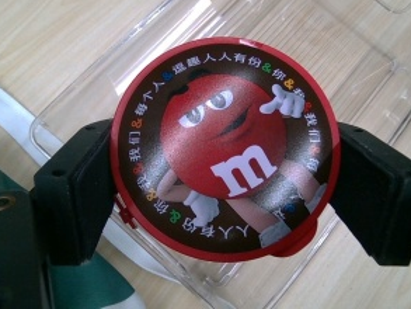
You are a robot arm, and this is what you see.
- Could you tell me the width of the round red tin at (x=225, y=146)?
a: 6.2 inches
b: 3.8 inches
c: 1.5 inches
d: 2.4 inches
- d: 2.4 inches
